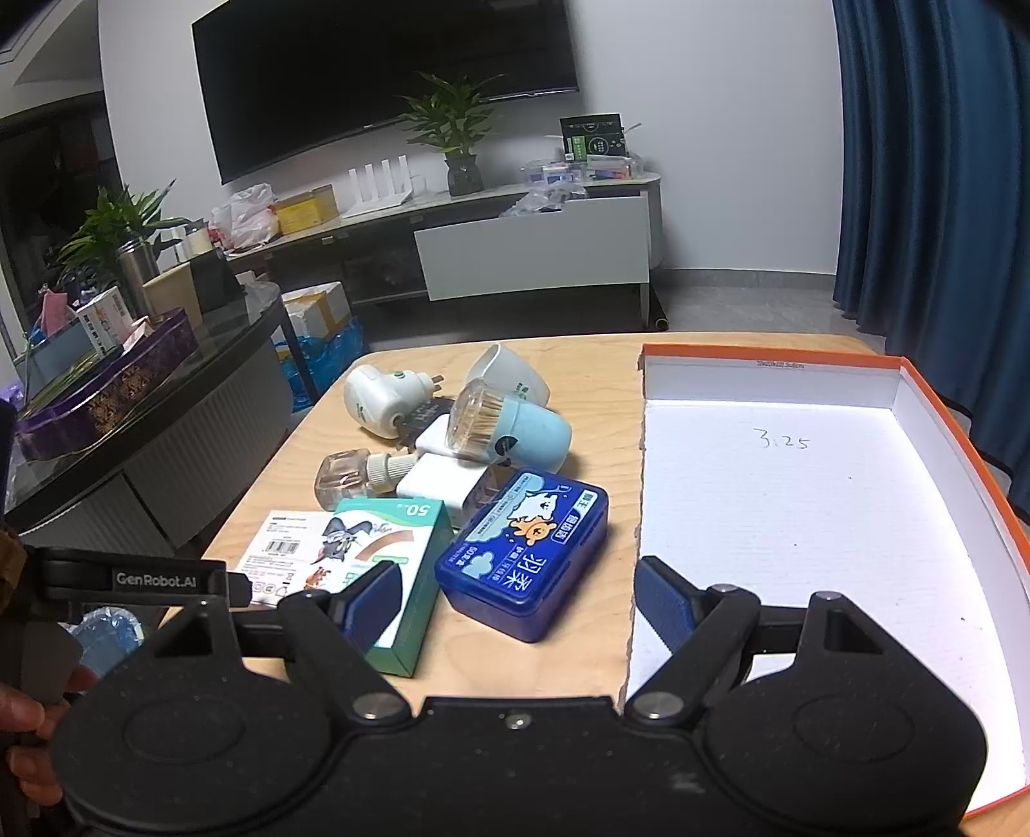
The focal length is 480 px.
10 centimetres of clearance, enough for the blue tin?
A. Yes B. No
A
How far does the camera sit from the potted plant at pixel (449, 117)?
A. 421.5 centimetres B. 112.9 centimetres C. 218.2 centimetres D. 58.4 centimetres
B
